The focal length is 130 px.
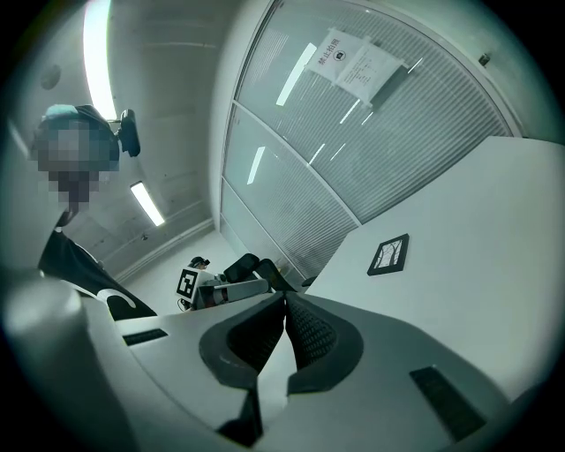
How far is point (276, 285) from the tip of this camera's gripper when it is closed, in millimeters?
1146

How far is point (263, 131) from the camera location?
39.77 inches

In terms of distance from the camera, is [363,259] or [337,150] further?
[337,150]

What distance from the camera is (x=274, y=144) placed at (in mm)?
1015

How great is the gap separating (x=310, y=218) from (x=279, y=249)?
0.760m

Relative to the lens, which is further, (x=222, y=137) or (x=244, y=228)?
(x=244, y=228)

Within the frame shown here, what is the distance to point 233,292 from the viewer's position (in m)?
0.215

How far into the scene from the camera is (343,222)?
95.8 cm

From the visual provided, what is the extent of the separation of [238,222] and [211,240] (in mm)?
1694

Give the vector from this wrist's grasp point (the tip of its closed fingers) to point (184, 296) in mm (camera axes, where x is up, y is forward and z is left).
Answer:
(-78, 93, 181)

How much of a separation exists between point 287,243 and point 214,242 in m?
2.623

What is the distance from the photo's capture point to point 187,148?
79.65 inches

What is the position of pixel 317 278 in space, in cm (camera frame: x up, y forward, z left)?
(-26.8, 65.3, -16.3)

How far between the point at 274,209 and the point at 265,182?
0.307 m

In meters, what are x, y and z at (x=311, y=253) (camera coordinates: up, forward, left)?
(-0.293, 1.400, -0.274)

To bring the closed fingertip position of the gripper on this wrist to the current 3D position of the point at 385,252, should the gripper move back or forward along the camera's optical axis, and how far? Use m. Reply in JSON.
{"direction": "forward", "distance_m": 0.271}

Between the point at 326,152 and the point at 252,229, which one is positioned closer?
the point at 326,152

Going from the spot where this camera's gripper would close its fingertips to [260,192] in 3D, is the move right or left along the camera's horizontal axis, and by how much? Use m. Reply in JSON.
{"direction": "left", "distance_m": 0.266}

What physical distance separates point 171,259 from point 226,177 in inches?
109.37

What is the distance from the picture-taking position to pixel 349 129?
62.6 cm

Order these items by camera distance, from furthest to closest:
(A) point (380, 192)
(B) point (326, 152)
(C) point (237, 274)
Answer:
(C) point (237, 274) → (B) point (326, 152) → (A) point (380, 192)

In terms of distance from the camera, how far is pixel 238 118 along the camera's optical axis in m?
1.094

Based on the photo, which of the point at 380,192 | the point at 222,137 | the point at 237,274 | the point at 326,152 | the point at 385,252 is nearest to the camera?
the point at 385,252

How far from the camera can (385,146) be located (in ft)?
1.812

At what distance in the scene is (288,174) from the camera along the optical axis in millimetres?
1083

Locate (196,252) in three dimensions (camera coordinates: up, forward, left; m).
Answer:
(-0.689, 3.072, 2.313)

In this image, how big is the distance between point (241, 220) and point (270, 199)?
0.946 metres
